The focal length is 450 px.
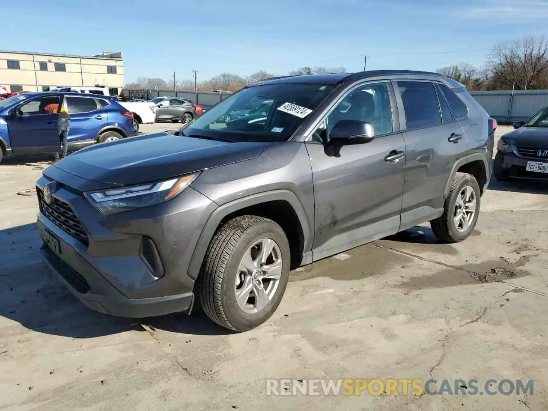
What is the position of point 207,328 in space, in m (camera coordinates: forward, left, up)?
(3.34, 0.49, -0.90)

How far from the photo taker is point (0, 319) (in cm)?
341

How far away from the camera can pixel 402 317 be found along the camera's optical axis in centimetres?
354

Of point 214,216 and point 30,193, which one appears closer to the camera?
point 214,216

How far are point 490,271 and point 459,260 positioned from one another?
357 mm

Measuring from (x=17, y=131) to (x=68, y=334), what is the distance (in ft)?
27.3

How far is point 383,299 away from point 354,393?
1338 mm

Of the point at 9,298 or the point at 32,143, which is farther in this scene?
the point at 32,143

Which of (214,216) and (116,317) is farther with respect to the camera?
(116,317)

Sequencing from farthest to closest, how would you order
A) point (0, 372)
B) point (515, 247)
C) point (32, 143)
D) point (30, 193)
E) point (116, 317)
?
1. point (32, 143)
2. point (30, 193)
3. point (515, 247)
4. point (116, 317)
5. point (0, 372)

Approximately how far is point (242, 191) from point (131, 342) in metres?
1.31

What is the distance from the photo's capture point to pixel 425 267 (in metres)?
4.59

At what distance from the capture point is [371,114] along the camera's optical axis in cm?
406

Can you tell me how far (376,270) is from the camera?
448 centimetres

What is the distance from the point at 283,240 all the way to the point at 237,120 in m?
1.32

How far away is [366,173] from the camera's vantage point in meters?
3.80

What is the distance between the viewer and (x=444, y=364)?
292 cm

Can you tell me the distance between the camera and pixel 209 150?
3.22 m

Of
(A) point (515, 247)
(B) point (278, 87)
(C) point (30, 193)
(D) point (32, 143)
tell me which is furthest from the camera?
(D) point (32, 143)

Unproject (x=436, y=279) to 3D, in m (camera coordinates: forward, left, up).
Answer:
(4.30, -1.53, -0.70)

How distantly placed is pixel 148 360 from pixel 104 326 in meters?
0.60

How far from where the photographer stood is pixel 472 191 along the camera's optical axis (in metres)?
5.22

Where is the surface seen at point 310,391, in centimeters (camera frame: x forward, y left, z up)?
(267, -21, -109)
